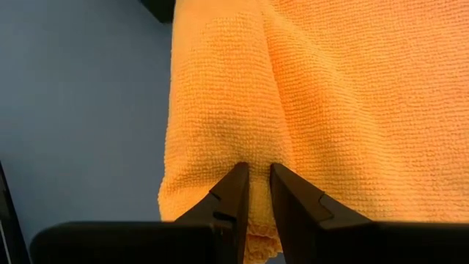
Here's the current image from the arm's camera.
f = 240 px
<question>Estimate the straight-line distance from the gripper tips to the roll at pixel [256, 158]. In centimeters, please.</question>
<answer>Around 0.9 centimetres.</answer>
